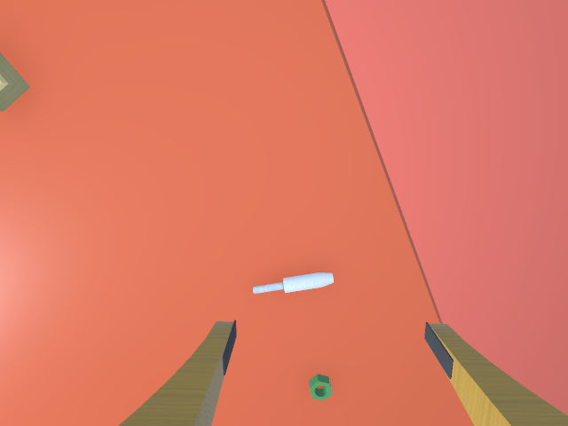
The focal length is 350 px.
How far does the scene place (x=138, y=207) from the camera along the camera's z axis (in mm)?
192

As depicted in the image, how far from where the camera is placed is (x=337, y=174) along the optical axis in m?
0.188

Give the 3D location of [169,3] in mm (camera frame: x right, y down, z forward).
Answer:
(-56, -101, 168)

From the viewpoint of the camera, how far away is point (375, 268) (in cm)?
20.1

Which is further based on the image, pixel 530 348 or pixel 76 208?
pixel 530 348

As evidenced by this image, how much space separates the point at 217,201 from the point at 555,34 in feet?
3.540

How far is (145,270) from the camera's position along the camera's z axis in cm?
20.1

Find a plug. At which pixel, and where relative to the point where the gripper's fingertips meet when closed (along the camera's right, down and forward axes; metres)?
(298, 283), offset (-0.010, -0.006, 0.059)

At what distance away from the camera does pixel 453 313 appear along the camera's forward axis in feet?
3.452

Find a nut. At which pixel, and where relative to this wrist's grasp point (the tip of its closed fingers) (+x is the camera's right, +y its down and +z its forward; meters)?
(322, 391), offset (0.006, 0.067, 0.082)

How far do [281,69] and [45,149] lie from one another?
13.1cm

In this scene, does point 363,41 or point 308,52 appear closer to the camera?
point 308,52

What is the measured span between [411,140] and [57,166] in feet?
2.925

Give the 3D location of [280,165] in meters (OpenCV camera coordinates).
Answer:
(-0.002, -0.026, 0.186)

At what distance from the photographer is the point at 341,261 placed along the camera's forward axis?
200mm

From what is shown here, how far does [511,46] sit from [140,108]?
1.018 m

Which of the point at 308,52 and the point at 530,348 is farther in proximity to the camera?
the point at 530,348

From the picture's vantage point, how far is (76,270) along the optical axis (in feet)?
0.657

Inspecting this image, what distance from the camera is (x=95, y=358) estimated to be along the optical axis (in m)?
0.214
